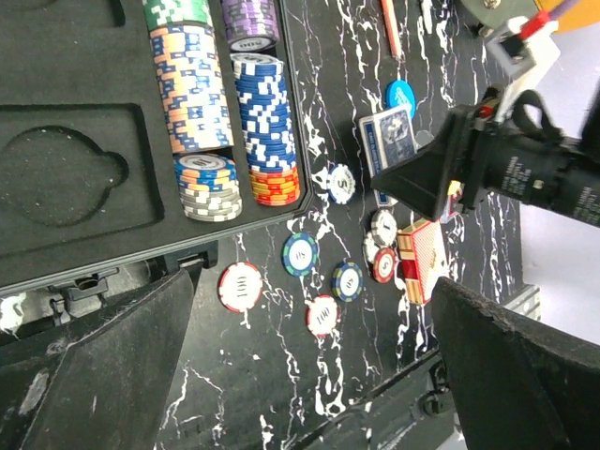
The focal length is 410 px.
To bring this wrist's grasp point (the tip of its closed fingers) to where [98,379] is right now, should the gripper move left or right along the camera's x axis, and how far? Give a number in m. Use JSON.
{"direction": "left", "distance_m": 0.044}

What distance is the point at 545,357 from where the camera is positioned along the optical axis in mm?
71

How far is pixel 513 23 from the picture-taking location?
28.9 cm

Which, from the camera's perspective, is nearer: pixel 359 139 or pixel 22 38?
pixel 22 38

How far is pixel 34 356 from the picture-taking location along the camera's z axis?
0.230 ft

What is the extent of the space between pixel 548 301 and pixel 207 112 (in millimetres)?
775

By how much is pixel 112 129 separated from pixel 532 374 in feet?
0.74

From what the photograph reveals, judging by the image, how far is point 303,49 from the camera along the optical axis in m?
0.37

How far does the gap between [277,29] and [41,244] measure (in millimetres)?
191

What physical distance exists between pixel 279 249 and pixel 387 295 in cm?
16.9

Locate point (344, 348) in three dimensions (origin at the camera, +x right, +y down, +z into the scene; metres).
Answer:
(0.046, 0.127, 0.415)

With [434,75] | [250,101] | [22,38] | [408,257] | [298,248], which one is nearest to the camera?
[22,38]

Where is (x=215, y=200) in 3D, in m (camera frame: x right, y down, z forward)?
(-0.050, -0.015, 0.242)

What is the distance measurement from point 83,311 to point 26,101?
112mm

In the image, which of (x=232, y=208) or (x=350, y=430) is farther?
(x=350, y=430)

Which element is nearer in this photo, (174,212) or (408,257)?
(174,212)

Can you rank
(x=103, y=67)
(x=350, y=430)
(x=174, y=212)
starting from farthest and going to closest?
(x=350, y=430) > (x=174, y=212) > (x=103, y=67)

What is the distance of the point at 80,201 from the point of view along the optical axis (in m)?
0.23

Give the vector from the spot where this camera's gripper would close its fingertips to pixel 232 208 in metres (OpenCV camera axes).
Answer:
(-0.044, -0.029, 0.101)

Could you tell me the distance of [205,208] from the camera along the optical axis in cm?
24.1

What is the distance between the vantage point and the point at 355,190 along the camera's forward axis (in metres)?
0.42

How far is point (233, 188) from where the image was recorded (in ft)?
0.83

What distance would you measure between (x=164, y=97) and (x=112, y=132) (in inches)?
1.37

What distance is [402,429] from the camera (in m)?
0.48

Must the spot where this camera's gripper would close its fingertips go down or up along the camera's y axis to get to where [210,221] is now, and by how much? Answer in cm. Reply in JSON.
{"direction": "up", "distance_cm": 2.1}

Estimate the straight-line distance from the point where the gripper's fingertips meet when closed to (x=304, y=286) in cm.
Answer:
23.2

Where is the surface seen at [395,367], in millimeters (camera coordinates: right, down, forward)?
(113, 169, 474)
